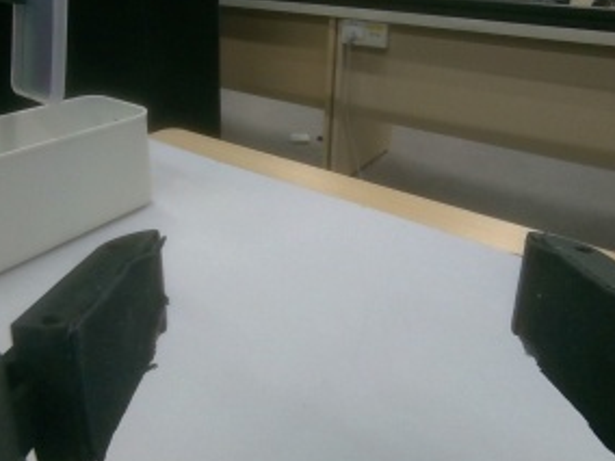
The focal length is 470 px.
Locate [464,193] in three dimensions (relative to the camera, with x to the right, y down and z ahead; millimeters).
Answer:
(706, -166, 2135)

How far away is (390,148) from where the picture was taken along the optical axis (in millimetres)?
2571

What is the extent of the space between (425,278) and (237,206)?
0.202 m

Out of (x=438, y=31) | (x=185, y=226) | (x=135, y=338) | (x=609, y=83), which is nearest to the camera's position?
(x=135, y=338)

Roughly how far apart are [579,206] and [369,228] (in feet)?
6.490

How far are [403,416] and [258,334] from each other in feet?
0.358

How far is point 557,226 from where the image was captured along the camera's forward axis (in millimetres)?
1921

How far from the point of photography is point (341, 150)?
2051mm

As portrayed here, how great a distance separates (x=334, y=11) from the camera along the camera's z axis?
1625 mm

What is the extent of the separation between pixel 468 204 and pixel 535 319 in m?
2.063

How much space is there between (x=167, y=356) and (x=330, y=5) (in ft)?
5.087

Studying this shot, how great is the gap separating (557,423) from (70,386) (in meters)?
0.289

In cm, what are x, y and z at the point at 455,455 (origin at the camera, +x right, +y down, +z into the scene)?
(7.9, 12.1, 25.5)

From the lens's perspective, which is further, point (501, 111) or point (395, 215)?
point (501, 111)

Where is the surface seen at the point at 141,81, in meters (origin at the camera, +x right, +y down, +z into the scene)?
(-0.460, -0.415, 1.289)

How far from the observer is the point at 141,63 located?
1269mm

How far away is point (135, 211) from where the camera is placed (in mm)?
463

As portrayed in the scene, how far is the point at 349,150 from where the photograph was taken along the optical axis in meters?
2.122

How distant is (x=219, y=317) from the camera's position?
1.114 ft

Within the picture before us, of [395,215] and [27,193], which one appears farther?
[395,215]

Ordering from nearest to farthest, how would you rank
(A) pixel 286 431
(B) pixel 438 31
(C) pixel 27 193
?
(A) pixel 286 431 < (C) pixel 27 193 < (B) pixel 438 31

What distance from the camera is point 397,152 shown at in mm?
2516

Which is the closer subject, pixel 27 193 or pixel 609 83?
pixel 27 193
